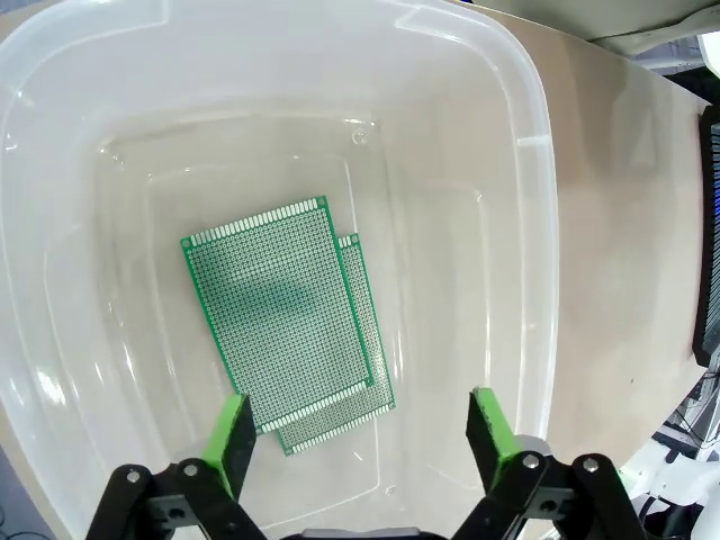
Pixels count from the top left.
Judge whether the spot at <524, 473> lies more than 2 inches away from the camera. Yep.
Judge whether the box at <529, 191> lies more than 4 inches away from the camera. Yep.
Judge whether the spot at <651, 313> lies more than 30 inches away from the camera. Nope.
